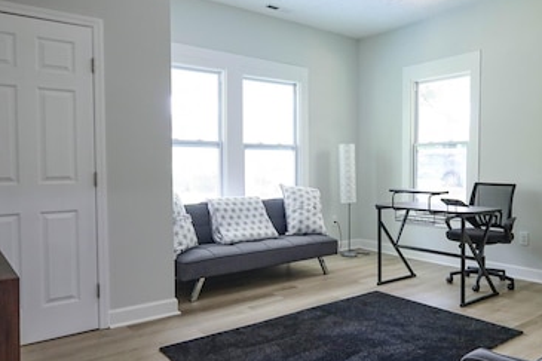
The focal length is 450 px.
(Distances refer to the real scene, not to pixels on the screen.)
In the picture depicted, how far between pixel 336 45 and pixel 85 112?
3.43m

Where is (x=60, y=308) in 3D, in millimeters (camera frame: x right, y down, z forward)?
(-1320, 813, 3040)

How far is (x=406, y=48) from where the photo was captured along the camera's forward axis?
5108mm

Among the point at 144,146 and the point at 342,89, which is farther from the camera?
the point at 342,89

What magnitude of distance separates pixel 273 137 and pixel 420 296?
243 centimetres

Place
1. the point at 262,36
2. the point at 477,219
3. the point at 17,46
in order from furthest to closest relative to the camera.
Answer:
the point at 262,36 → the point at 477,219 → the point at 17,46

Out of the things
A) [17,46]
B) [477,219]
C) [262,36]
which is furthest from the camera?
[262,36]

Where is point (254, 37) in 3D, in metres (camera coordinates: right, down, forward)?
(-0.15, -1.53, 4.92)

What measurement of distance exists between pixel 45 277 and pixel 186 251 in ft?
3.72

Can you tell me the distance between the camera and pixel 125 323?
3220mm

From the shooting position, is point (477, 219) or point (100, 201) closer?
point (100, 201)

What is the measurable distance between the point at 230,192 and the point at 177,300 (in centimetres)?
146

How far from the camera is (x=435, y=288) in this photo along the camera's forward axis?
3832 millimetres

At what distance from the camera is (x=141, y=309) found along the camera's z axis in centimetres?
330

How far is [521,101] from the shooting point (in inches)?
158

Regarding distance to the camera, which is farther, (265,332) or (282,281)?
(282,281)

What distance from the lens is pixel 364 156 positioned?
572 cm

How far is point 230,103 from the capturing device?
15.6 feet

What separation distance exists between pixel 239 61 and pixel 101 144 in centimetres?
209

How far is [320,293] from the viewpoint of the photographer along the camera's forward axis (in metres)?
3.83

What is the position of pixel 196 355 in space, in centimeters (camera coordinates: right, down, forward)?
(-41, 101, 266)

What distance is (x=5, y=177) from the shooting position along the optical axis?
9.50 ft

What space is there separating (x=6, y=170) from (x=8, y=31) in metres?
0.82
